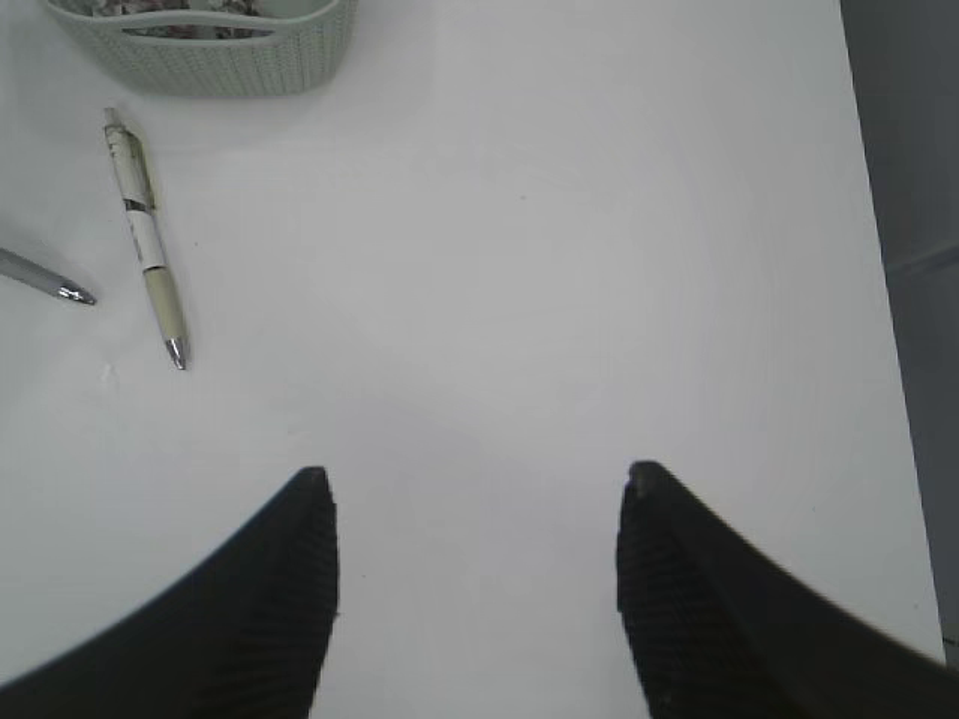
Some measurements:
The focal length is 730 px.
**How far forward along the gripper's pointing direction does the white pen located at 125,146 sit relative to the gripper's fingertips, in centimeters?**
Estimated 31.0 cm.

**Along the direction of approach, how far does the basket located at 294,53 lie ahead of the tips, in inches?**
About 11.5 in.

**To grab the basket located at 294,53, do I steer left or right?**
Hmm, left.

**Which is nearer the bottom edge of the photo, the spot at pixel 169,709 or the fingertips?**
The spot at pixel 169,709 is nearer the bottom of the photo than the fingertips.

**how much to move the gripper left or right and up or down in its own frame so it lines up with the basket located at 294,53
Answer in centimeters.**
Move the gripper 8.4 cm to the left and 4.7 cm up.

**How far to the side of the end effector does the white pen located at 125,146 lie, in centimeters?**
18.3 cm to the left, approximately.

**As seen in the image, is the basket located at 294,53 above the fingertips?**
Yes.

